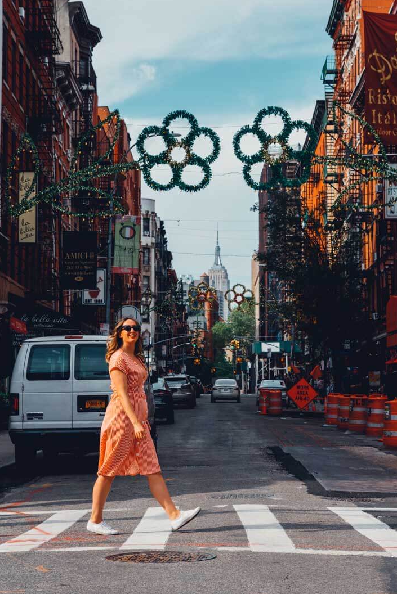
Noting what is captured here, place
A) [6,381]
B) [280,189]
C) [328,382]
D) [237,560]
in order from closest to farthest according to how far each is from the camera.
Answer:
[237,560] → [6,381] → [280,189] → [328,382]

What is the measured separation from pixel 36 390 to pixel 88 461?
2842 mm

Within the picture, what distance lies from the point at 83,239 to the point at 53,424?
22213mm

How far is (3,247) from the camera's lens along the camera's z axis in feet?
103

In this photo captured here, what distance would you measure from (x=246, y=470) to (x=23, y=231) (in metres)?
20.1

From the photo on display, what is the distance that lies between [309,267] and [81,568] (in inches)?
1481

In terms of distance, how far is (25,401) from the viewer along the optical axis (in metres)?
15.1

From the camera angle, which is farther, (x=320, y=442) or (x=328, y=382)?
(x=328, y=382)

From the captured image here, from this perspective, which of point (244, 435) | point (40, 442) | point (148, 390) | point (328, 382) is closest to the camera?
point (40, 442)

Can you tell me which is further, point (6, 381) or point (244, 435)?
point (6, 381)

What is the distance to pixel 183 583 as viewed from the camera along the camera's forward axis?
6.62 m

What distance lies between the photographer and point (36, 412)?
15.1 m

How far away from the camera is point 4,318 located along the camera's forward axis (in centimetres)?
3098

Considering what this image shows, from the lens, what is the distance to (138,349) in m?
8.90

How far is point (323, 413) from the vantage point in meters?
41.4

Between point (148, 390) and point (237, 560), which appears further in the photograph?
point (148, 390)

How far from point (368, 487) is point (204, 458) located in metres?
5.03

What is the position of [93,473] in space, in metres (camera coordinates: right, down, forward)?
(-1.63, 2.73, 15.17)

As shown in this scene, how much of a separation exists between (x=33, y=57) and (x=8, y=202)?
18.9 metres

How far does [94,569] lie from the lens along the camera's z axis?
709 cm

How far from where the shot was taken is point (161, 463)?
16.6m

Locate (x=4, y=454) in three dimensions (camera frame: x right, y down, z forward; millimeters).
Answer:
(-3588, 2925, 18203)

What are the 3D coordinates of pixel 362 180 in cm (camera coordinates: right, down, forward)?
(323, -229, 1933)
